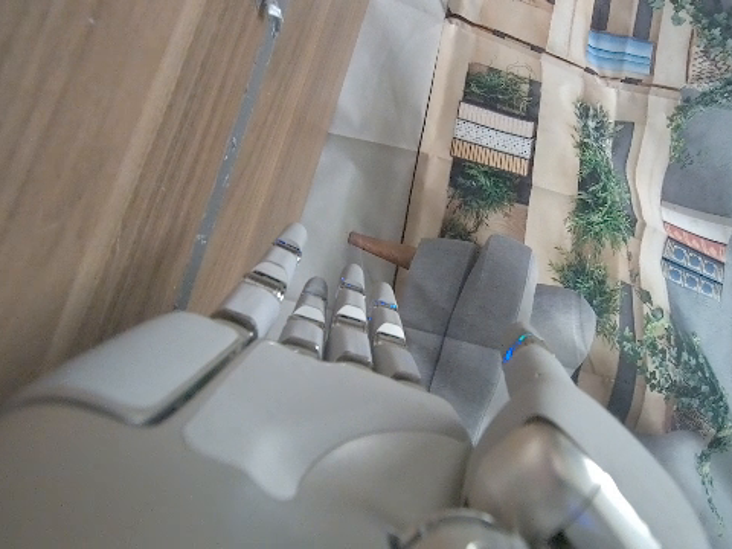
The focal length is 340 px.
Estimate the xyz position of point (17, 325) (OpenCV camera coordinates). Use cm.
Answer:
(-11.6, 1.6, 13.3)

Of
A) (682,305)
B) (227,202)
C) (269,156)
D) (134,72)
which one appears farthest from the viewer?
(682,305)

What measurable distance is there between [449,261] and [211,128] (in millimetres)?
347

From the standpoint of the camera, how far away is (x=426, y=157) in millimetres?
492

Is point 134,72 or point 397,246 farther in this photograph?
point 397,246

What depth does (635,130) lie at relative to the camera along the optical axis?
1.753ft

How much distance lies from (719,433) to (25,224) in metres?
0.76

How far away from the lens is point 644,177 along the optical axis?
0.52 m

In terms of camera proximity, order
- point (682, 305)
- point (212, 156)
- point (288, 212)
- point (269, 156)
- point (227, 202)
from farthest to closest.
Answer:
point (682, 305)
point (288, 212)
point (269, 156)
point (227, 202)
point (212, 156)

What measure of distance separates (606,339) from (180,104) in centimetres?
53.0

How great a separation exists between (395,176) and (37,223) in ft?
1.39

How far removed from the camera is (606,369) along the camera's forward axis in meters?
0.44

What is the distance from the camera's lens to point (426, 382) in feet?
1.61

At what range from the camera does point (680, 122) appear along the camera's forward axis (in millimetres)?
523

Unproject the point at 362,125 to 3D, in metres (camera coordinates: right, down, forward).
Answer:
(-0.001, -0.204, 0.517)

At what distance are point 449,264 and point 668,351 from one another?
1.164 feet

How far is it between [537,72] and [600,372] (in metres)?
0.46

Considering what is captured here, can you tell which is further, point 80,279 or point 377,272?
point 377,272

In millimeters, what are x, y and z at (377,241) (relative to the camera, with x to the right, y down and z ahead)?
(21, -45, 512)

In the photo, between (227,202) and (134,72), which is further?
(227,202)

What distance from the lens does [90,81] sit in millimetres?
131

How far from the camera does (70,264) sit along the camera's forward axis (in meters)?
0.15

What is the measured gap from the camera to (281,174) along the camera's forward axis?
36.1cm
